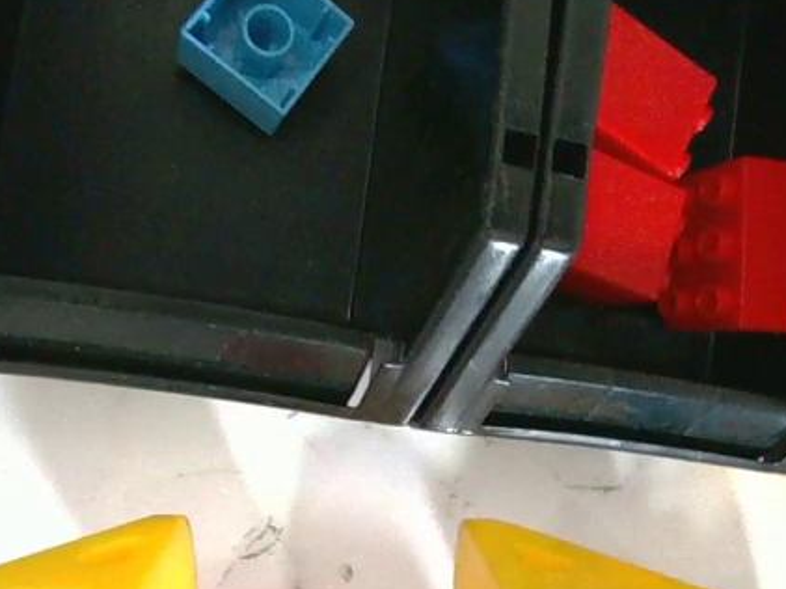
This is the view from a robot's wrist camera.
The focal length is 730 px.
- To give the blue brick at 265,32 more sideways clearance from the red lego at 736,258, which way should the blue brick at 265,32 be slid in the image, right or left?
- left
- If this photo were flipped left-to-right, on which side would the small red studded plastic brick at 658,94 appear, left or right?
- left
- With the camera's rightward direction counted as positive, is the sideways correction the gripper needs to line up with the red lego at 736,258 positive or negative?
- positive
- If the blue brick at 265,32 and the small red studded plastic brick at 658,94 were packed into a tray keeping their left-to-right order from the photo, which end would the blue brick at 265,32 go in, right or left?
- left
